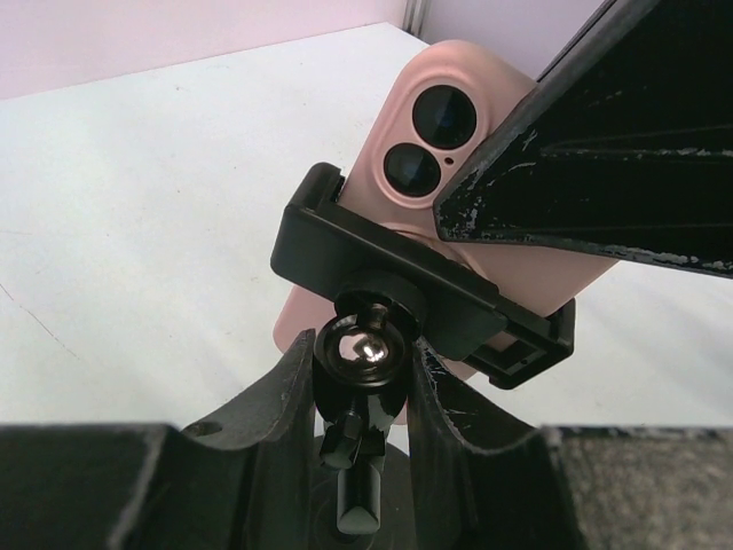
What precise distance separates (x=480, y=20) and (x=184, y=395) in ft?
2.420

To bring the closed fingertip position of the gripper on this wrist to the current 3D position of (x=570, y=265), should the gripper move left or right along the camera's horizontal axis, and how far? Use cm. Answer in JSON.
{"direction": "right", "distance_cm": 5.8}

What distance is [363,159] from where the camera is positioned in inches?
5.21

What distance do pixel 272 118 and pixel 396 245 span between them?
449 mm

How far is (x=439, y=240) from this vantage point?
13.6cm

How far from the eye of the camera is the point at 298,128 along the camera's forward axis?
51.7 centimetres

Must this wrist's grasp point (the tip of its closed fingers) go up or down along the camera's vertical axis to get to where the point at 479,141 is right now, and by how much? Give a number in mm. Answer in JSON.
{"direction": "up", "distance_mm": 54}

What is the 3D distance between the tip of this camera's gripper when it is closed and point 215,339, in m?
0.208

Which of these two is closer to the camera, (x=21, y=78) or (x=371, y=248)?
(x=371, y=248)

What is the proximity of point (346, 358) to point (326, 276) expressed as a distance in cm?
2.7

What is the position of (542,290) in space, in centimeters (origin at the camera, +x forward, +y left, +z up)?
(13.4, -5.2, -0.4)

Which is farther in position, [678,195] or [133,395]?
[133,395]

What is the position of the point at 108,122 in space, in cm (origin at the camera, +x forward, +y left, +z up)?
(47.4, 28.0, 16.7)

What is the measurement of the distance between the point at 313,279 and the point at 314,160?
0.368 meters

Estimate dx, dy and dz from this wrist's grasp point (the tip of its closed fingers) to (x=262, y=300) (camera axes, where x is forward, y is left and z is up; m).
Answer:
(0.202, 0.083, 0.000)

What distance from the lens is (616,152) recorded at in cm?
9.5

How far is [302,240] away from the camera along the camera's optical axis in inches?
5.13

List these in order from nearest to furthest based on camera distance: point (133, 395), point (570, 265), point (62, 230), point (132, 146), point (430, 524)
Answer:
point (430, 524) < point (570, 265) < point (133, 395) < point (62, 230) < point (132, 146)

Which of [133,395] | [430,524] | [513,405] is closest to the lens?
[430,524]

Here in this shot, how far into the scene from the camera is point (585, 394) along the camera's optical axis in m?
0.338

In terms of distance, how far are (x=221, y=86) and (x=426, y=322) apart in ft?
1.717

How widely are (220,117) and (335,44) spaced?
0.898 feet

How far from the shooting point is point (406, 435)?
294mm

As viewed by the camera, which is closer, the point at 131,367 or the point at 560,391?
the point at 131,367

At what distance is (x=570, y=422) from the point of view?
1.052ft

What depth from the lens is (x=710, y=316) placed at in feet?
1.353

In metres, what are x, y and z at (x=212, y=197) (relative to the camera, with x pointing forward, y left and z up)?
(0.421, 0.149, 0.076)
